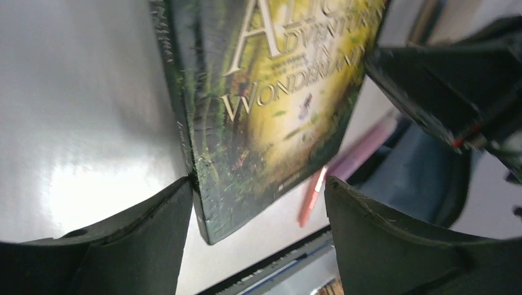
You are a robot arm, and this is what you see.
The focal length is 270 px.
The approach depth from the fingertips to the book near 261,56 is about 2.8 cm.
